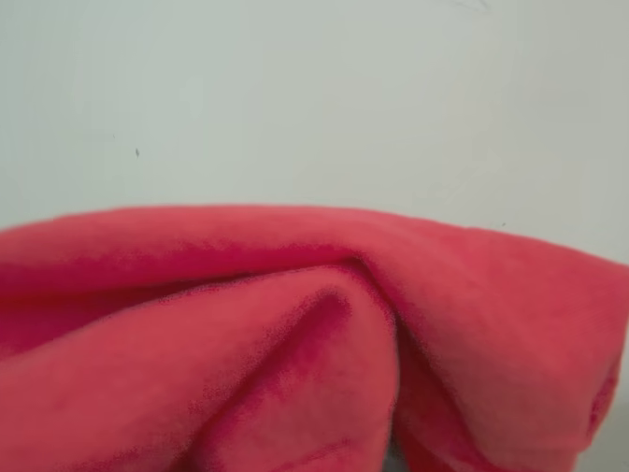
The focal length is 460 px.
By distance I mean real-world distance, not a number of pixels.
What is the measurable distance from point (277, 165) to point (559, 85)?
1.376 ft

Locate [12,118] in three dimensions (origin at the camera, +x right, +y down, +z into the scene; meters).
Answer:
(-0.349, -0.135, 0.543)

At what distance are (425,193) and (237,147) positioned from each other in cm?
26.9

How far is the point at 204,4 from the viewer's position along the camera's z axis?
561 millimetres

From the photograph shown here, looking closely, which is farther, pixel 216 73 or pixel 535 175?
pixel 535 175

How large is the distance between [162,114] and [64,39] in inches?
4.96

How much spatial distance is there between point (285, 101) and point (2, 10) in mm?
322

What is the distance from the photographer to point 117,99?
562mm

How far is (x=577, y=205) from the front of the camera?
714 mm

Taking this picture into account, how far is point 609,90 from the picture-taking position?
26.94 inches

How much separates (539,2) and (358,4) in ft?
0.826

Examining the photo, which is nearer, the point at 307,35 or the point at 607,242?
the point at 307,35

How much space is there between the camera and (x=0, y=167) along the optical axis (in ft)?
1.803

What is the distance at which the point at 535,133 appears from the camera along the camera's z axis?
67.6 cm

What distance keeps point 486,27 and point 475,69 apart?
0.053 metres

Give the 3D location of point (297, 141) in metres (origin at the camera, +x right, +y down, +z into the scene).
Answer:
(-0.023, -0.121, 0.614)

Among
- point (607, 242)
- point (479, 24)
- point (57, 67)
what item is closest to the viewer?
point (57, 67)

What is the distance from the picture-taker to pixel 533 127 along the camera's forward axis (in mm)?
673

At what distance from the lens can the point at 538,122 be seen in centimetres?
67.4

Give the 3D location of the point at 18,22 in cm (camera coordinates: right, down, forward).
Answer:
(-32.6, -23.3, 52.7)

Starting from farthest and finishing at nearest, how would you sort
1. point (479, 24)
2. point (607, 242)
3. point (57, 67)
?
point (607, 242), point (479, 24), point (57, 67)

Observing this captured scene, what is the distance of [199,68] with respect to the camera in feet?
1.882
